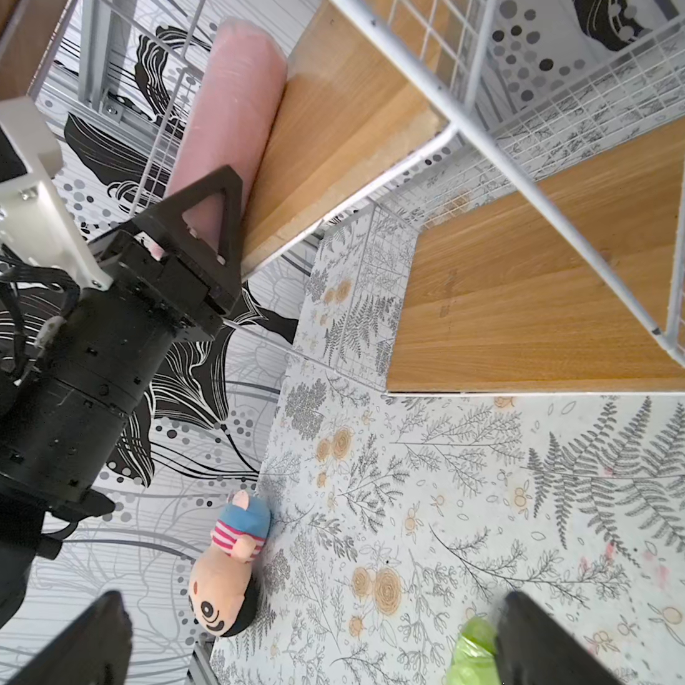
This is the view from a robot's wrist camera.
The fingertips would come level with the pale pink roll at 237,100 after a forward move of 25.2 cm.
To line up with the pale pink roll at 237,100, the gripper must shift left.
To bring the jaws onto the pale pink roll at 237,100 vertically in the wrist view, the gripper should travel 11.5 cm up.
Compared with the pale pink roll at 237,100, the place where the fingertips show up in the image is lower.
